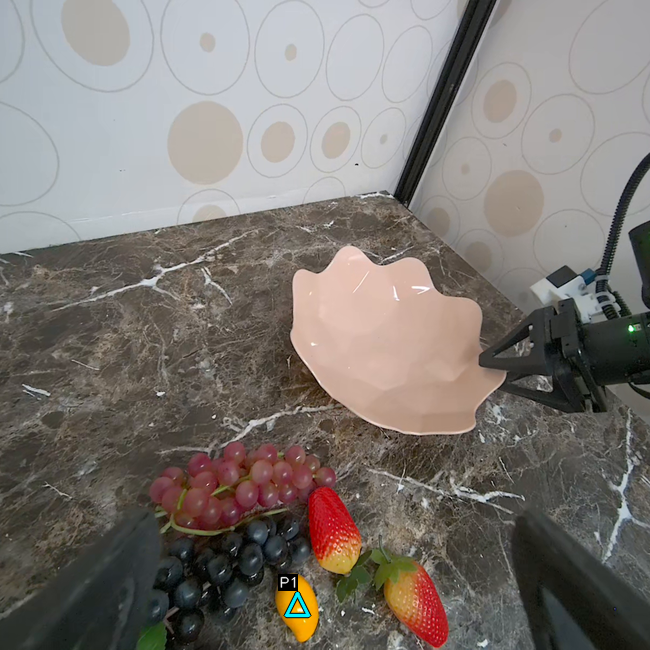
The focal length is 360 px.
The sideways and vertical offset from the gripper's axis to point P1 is 2.4 cm to the left and 20.1 cm down.
